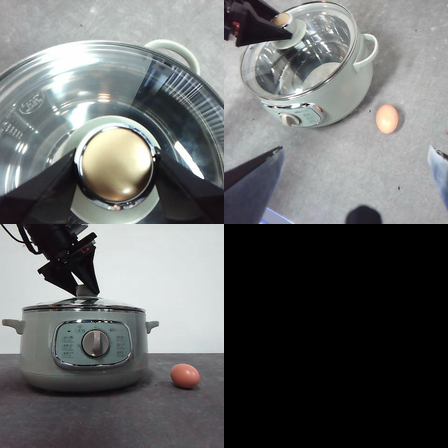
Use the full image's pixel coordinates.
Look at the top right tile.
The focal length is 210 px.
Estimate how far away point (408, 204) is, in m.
0.35
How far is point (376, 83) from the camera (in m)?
0.48
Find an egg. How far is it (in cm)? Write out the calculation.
Position in the image: (387, 118)
Edges: (387, 104), (387, 133)
Span in pixels = 133 - 104 = 29 px
True span ~ 5.7 cm
Depth = focal length * true span / span in pixels = 210 * 5.7 / 29 = 41.3 cm
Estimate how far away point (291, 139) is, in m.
0.47
